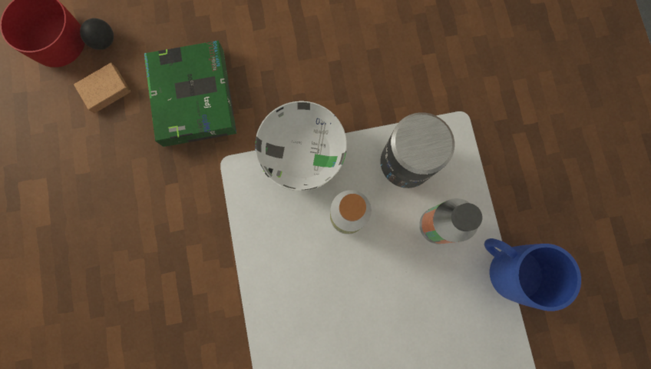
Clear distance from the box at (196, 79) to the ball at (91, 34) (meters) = 0.06 meters
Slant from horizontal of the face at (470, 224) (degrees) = 0°
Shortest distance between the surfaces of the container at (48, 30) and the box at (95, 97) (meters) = 0.04 meters
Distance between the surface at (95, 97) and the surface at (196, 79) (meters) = 0.15 meters
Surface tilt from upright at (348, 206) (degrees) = 90°
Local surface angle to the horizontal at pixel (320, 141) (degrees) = 0°
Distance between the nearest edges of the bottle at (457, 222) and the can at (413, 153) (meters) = 0.03 meters
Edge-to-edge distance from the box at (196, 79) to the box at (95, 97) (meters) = 0.04 meters
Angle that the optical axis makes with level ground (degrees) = 81°
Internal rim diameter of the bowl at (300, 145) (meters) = 0.12 meters
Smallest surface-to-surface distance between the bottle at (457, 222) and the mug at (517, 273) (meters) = 0.03 meters
